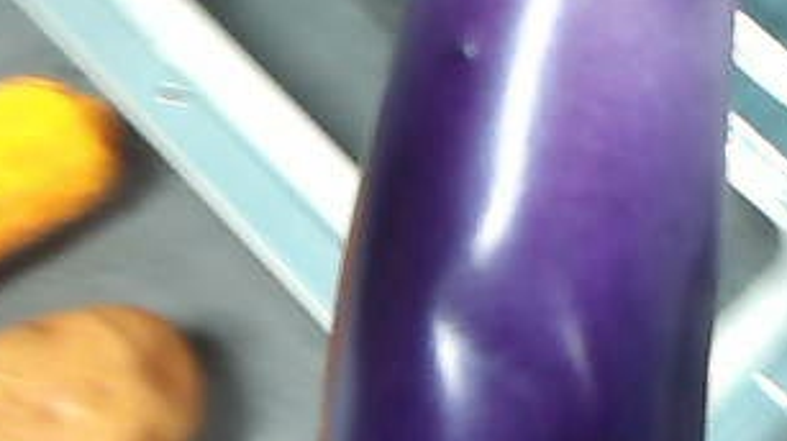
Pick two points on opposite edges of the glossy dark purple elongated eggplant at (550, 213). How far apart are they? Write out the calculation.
True size ~ 3.0 cm
Edges: (360, 197), (717, 228)
Size in the image = sqrt((717 - 360)**2 + (228 - 197)**2) = 358 px
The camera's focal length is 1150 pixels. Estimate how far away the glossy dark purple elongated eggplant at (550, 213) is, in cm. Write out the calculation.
Depth = focal length * true size / size in the image = 1150 * 3.0 / 358 = 9.6 cm
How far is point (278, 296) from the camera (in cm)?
38.9
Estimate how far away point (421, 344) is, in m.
0.089
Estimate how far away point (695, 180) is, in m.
0.094
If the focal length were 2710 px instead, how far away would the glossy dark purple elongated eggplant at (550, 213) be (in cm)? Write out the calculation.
Depth = focal length * true size / size in the image = 2710 * 3.0 / 358 = 22.7 cm
